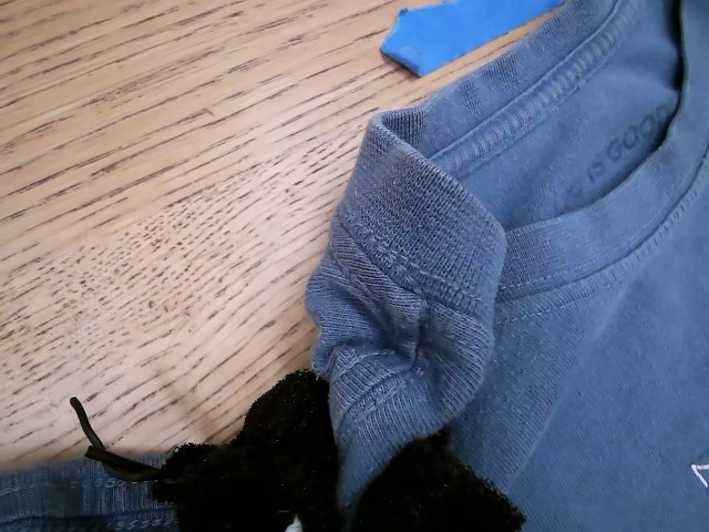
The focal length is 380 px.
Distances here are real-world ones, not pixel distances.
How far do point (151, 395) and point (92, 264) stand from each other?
0.096ft

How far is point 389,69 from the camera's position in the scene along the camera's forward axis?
103 mm

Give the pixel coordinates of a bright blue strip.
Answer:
[464, 28]

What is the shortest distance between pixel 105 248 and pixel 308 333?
0.150ft

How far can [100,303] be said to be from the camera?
79mm

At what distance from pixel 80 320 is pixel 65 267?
1.1 cm

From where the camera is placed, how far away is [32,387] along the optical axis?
0.074 metres

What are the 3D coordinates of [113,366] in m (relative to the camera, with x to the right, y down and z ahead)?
(-0.048, 0.020, 0.078)

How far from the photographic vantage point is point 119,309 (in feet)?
0.261

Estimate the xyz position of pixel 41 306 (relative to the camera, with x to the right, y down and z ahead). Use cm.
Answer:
(-6.2, 0.8, 7.7)

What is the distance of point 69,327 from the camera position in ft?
0.253

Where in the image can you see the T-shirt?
[409,320]

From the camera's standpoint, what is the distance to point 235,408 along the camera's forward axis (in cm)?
8.1

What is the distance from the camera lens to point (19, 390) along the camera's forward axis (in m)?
0.074

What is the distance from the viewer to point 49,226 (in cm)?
7.9
